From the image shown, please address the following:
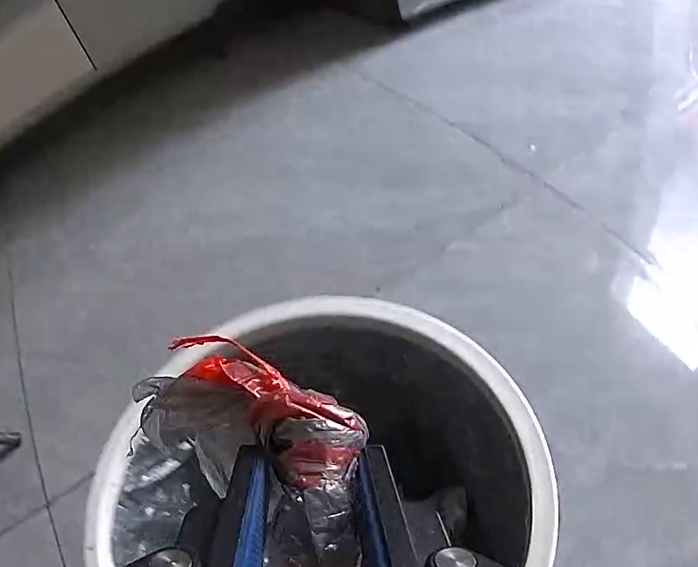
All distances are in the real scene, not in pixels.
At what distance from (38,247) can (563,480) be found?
0.952m

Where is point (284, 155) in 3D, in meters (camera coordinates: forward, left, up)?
(0.871, 0.106, 0.217)

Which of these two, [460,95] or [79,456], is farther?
[460,95]

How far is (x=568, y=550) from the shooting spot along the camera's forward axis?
41.6 centimetres

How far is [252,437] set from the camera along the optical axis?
124mm

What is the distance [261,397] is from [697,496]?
0.503 meters

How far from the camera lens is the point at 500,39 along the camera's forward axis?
0.995 metres

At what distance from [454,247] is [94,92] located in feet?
3.415

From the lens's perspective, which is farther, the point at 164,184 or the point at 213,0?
the point at 213,0

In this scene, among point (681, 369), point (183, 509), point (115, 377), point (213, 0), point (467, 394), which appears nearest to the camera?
point (467, 394)

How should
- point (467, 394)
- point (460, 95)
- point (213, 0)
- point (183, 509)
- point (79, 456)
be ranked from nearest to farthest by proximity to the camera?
point (467, 394) → point (183, 509) → point (79, 456) → point (460, 95) → point (213, 0)

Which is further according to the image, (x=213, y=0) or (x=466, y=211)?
(x=213, y=0)

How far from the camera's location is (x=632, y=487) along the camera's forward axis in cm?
43.7

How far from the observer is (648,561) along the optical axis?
387mm

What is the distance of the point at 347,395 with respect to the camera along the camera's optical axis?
0.346m

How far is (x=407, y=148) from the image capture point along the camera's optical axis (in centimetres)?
81.5

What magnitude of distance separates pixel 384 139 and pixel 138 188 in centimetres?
45.6

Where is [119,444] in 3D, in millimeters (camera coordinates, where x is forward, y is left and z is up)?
(278, 134, -93)

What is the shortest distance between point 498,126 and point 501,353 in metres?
0.420

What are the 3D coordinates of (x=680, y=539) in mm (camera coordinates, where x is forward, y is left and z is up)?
(391, -327, -235)

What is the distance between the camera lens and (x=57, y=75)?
1.014 m

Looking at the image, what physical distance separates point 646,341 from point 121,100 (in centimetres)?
123.8

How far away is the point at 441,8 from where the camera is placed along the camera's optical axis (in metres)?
1.131
